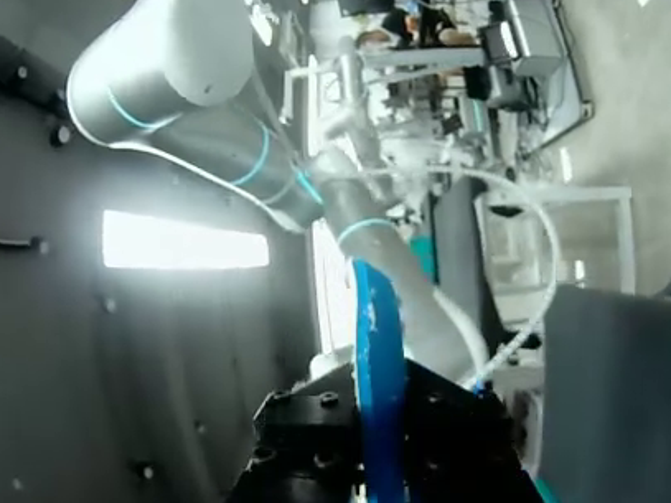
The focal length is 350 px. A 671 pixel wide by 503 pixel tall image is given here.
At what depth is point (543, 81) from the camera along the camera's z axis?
151.3 centimetres

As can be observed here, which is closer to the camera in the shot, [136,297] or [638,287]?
[638,287]

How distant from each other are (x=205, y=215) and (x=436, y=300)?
3.489 m

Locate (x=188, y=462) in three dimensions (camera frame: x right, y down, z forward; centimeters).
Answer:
(-156.5, 213.5, 286.4)

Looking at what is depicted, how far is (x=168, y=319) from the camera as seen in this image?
2.993 m

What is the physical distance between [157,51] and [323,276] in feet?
16.521

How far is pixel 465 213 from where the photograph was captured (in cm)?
125.2

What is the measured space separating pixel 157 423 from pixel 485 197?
3.154 metres

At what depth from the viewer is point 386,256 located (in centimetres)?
41.7

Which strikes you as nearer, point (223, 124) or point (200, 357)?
point (223, 124)

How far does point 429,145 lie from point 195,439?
447.0cm

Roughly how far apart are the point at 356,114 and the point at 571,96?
108.1cm

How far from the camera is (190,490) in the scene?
2752 mm

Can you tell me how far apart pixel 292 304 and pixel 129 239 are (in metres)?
4.019

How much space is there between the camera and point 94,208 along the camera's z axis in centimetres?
208.1

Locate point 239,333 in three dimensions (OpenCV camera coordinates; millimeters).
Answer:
(-1227, 1040, 4237)

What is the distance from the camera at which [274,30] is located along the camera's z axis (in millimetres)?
4134

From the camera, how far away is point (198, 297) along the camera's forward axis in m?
3.469

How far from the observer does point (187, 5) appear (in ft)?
0.630

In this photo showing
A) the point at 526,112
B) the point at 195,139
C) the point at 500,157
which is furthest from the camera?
the point at 500,157

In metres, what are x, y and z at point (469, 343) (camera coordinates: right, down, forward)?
(0.126, 0.090, 0.309)

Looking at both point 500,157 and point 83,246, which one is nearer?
point 83,246

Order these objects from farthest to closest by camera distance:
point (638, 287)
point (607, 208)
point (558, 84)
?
point (558, 84), point (607, 208), point (638, 287)
